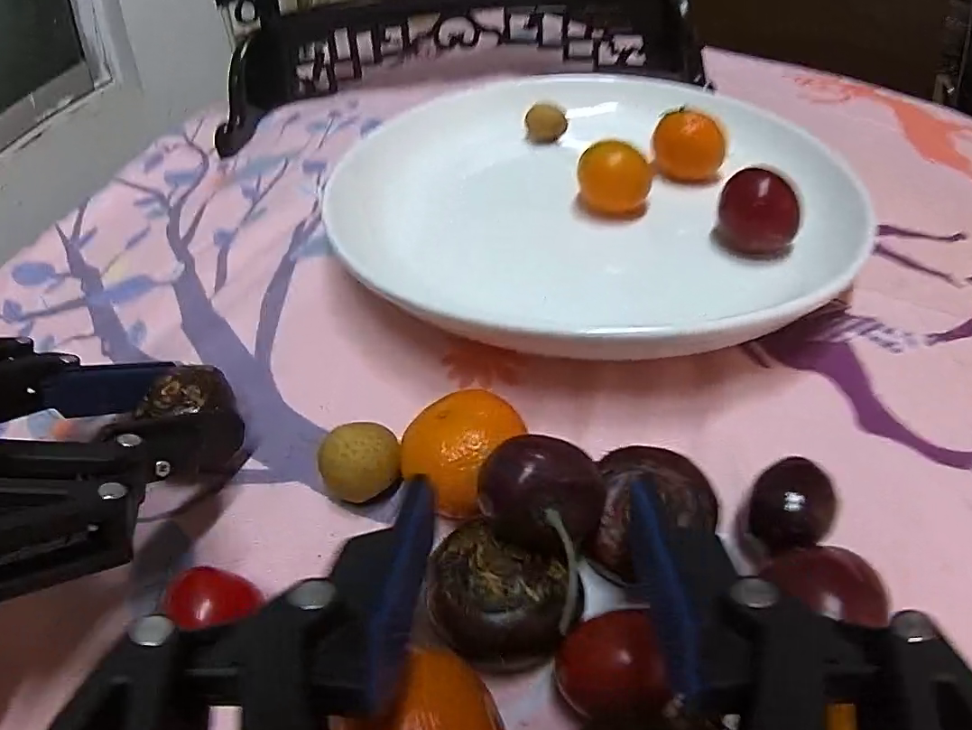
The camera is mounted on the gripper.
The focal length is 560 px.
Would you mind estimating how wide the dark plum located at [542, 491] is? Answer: 3.0 centimeters
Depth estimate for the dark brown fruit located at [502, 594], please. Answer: 12.1 centimeters
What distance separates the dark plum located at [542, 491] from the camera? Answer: 12.2 centimeters
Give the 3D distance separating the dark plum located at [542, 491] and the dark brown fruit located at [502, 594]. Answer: 2.7 centimeters
